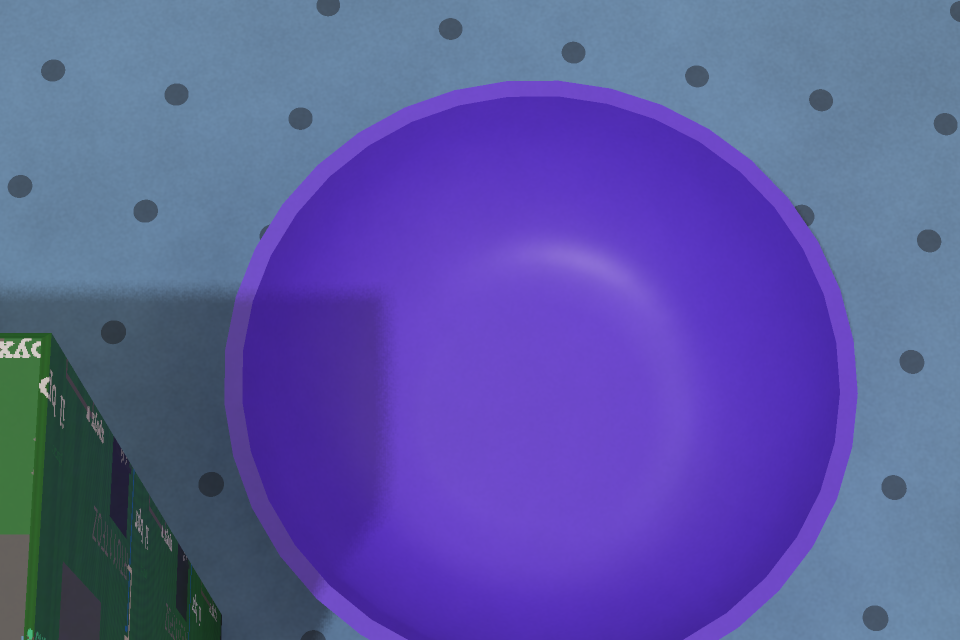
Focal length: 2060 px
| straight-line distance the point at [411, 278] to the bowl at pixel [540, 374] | 0.029 meters |
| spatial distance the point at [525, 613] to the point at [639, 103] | 0.091 meters |
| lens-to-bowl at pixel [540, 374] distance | 0.375 meters |
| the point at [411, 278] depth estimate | 0.377 meters |
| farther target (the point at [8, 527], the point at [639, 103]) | the point at [639, 103] |
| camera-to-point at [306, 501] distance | 0.353 meters |
